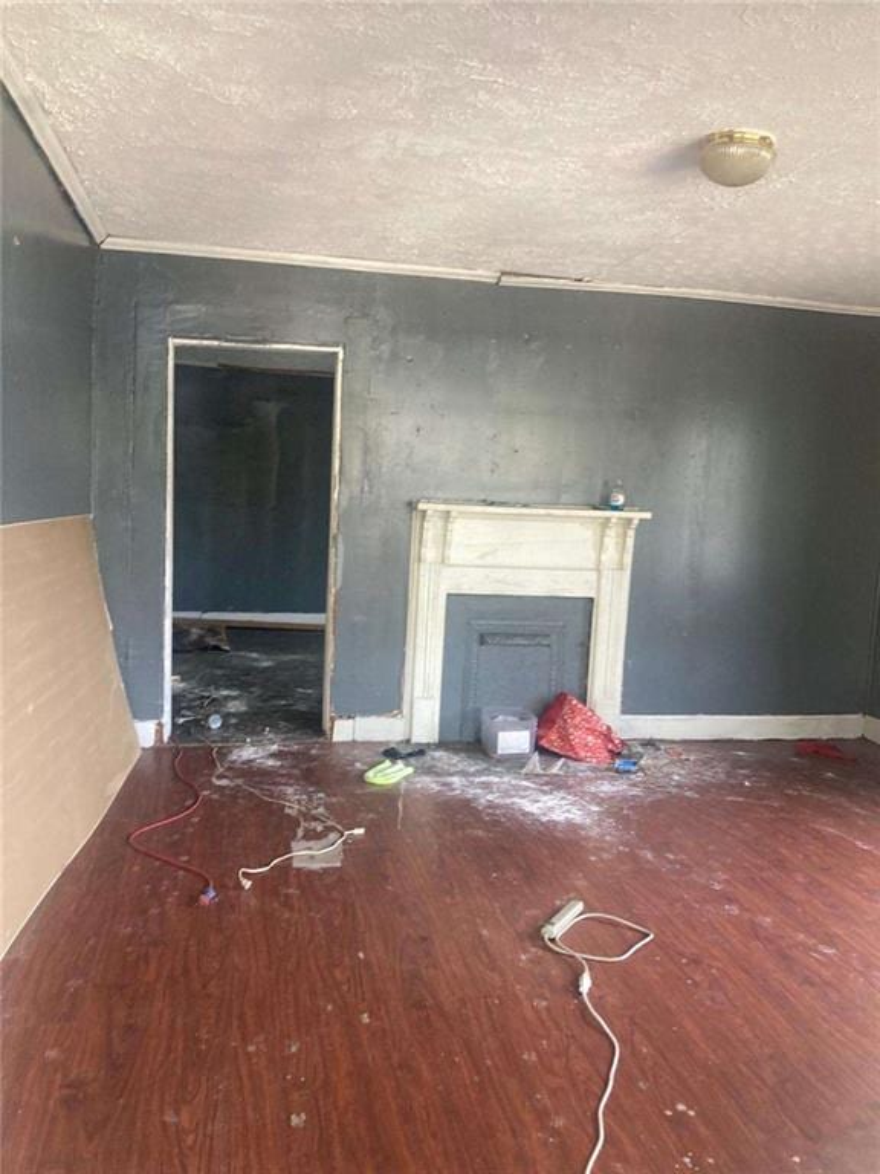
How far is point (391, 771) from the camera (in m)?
3.736
